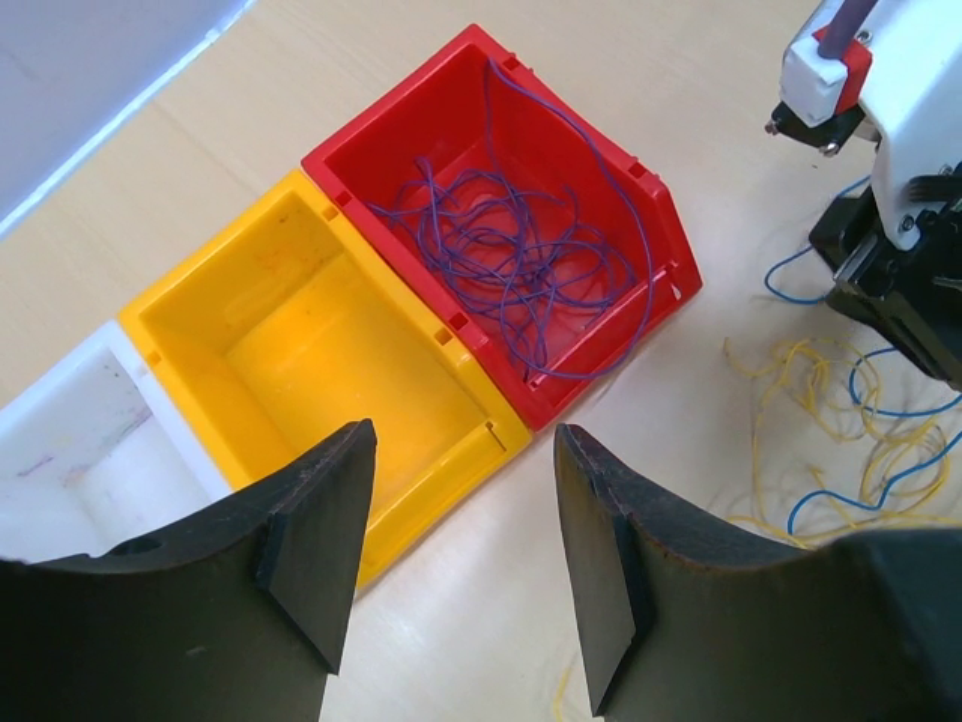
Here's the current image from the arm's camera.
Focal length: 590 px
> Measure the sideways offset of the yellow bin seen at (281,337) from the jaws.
119 millimetres to the left
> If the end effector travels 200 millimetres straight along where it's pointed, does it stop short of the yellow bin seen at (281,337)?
no
